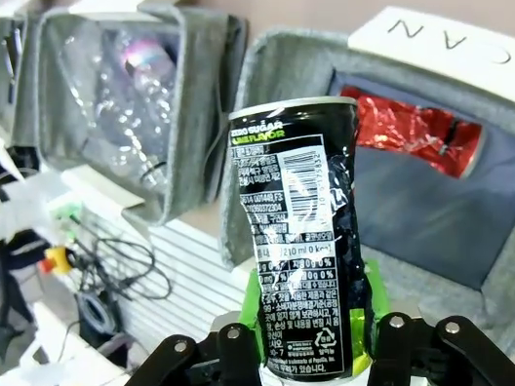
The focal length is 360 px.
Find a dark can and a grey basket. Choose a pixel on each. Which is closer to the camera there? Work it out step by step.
Dark can: at (292, 146), depth ≈ 11.6 cm
Grey basket: at (292, 63), depth ≈ 30.0 cm
Comparison: 11.6 < 30.0
Closer: dark can
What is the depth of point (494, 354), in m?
0.086
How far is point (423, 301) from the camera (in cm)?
33.7
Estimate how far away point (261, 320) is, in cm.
12.4
